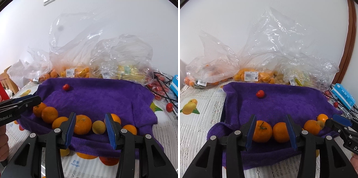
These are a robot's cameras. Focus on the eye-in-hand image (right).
Q: Looking from the camera, how much further away is the surface at (271, 77) than the small red fruit located at (260, 93)? In mm, please.
A: 85 mm
Q: Going by depth from the camera, is the purple towel located at (279, 104) the nearer one relative to the surface at (265, 82)? Return a boolean.
A: true
Q: Of the surface at (310, 77) and the surface at (300, 116), which has the smaller depth?
A: the surface at (300, 116)
Q: Measure how far the surface at (300, 116) and the purple towel located at (279, 104) are from each other. In mm, please.
A: 73 mm
Q: The surface at (226, 59) further away than the surface at (321, 48)? Return a boolean.
A: false
